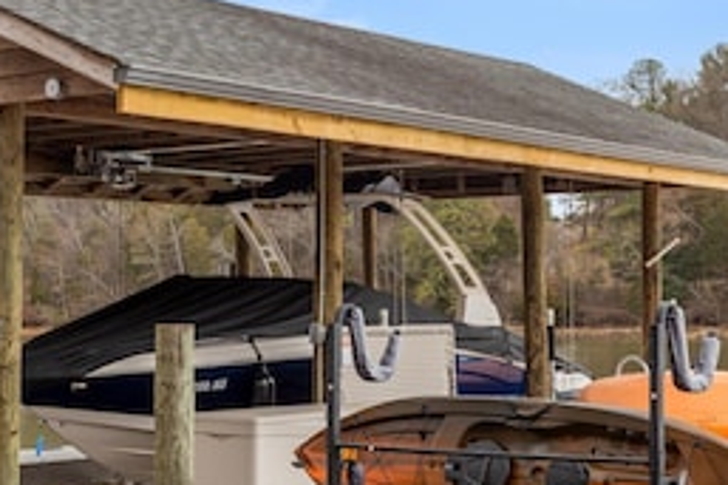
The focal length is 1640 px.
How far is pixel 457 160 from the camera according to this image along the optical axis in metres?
11.4

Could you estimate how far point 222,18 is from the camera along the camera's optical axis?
11.6 meters

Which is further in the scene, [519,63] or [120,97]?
[519,63]

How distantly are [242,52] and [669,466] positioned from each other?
3.94 m

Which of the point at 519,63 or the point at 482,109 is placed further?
the point at 519,63

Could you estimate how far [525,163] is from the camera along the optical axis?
11.0 metres

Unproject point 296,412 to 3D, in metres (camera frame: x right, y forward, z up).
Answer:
(-0.41, 9.88, -1.03)

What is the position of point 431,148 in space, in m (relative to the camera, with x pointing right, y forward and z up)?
(0.41, 10.05, 0.57)

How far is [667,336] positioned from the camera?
6998 mm

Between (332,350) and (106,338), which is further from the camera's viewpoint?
(106,338)

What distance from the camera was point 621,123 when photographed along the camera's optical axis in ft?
45.3

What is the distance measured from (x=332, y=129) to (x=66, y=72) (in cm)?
159

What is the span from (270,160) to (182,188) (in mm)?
1727

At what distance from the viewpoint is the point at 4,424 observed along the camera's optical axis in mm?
8982

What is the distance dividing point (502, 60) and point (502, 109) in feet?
18.8

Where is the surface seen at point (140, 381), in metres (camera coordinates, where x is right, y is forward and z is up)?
(-1.38, 10.14, -0.86)

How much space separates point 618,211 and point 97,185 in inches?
1687

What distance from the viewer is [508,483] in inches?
308

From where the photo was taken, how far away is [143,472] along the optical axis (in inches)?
416

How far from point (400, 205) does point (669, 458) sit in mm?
5497

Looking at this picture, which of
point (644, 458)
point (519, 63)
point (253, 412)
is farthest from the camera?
point (519, 63)

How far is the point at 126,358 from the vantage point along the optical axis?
402 inches

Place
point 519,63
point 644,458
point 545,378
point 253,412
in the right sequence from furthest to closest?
point 519,63 > point 545,378 > point 253,412 > point 644,458
